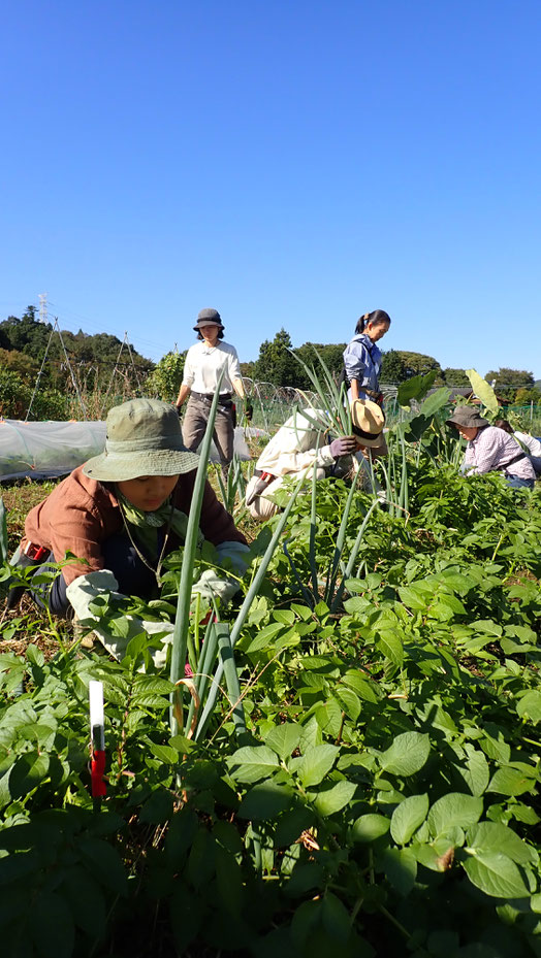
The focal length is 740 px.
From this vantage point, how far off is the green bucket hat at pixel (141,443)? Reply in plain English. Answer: Roughly 2.20 meters.
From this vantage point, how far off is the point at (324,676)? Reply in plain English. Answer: Roughly 1.41 meters.
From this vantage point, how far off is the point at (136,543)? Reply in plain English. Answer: Roughly 2.48 meters.
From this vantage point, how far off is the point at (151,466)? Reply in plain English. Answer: Roughly 2.14 meters.
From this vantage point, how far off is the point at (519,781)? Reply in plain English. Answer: Roughly 1.30 meters.
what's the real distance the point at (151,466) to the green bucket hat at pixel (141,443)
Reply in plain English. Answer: About 0.09 meters apart.
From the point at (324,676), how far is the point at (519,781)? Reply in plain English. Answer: About 0.38 meters.
